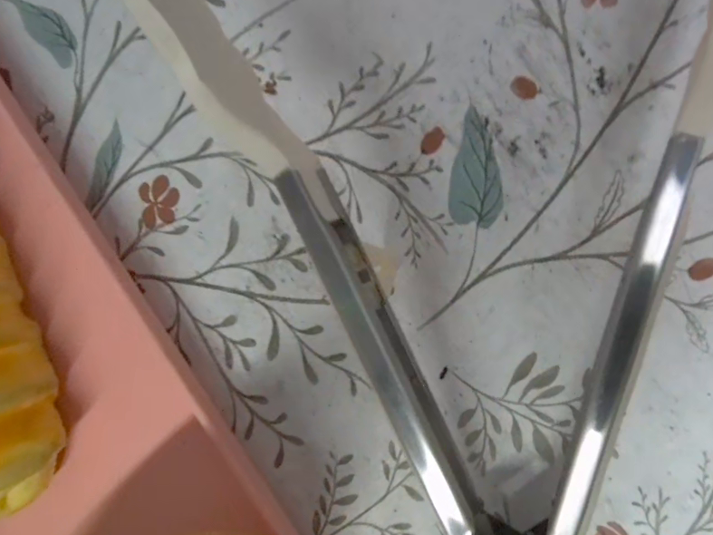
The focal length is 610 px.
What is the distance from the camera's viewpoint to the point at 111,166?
234 mm

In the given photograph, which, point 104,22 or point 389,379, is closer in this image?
point 389,379

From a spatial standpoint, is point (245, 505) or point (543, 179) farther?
point (245, 505)

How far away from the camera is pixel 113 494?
0.228m

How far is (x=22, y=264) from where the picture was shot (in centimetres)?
24.4

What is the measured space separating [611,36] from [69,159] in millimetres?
181

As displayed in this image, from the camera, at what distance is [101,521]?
22.9 cm

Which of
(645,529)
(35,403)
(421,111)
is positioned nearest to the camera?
(645,529)

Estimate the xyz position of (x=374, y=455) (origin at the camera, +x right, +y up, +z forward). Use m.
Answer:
(0.007, -0.056, 0.193)

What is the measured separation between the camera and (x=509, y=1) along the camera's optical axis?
0.592 feet

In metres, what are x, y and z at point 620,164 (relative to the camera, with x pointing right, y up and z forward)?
(0.075, 0.028, 0.165)

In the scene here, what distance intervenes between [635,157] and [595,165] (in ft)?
0.037

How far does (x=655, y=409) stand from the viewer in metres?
0.158

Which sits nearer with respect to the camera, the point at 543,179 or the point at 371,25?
the point at 543,179

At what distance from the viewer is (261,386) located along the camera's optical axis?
0.688 feet

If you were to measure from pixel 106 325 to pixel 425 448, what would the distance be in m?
0.120

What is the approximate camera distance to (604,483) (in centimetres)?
16.3

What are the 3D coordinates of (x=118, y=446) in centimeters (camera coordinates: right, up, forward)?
(-7.7, -5.8, 22.7)

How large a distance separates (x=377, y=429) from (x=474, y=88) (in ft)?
0.334

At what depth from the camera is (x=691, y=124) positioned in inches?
5.93

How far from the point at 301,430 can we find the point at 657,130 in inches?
5.49

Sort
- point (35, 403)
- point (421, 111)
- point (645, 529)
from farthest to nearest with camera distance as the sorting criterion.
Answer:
point (35, 403)
point (421, 111)
point (645, 529)
